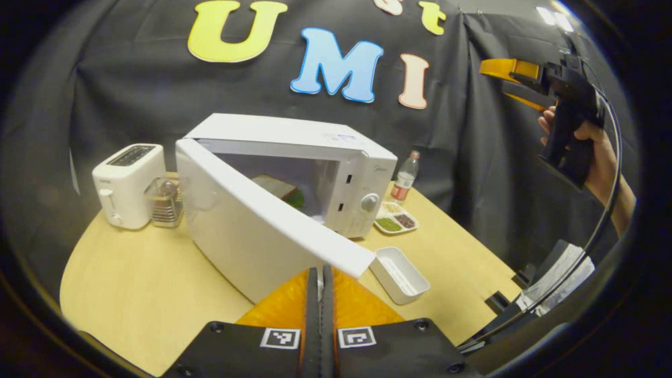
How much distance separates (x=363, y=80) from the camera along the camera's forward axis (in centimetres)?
77.4

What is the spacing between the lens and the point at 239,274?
0.273 meters

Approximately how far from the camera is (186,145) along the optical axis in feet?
0.859

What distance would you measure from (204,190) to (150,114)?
58.9cm

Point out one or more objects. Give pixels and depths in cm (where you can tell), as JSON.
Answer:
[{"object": "food", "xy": [280, 190], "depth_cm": 58.0}, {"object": "bottle", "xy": [404, 175], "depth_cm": 74.3}, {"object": "white toaster", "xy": [126, 185]}, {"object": "table", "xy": [143, 290]}, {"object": "snack plate", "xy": [396, 221], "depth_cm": 69.2}, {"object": "white tray", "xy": [400, 273], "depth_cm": 46.8}]

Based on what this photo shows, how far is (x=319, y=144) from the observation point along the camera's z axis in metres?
0.416

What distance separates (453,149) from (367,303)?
4.031ft

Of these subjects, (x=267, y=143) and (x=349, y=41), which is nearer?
(x=267, y=143)

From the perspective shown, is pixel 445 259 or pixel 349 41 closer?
pixel 445 259

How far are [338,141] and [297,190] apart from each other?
0.228 m

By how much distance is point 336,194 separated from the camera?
508 mm

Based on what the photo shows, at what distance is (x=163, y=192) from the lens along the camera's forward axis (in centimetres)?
40.1

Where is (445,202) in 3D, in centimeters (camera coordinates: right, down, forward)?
(67.3, 10.1, 119.2)

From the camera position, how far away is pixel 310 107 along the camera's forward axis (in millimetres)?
751

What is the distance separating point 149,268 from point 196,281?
0.117 meters

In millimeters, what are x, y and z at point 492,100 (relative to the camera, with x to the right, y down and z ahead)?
(900, -533, 861)

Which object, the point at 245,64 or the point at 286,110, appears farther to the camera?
the point at 286,110

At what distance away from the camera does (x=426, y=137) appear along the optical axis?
1.012 metres
